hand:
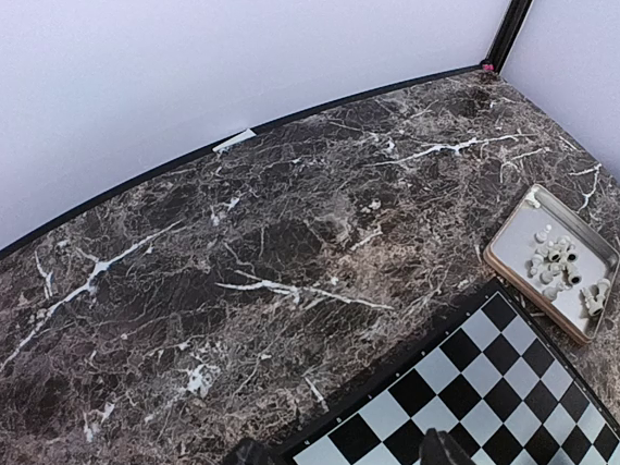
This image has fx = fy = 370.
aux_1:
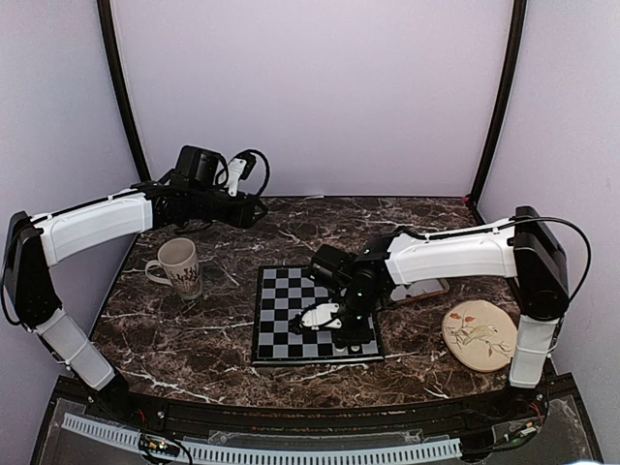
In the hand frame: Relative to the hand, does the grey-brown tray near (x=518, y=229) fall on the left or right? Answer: right
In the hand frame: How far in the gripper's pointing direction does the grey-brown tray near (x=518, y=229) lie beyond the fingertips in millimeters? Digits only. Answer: 345
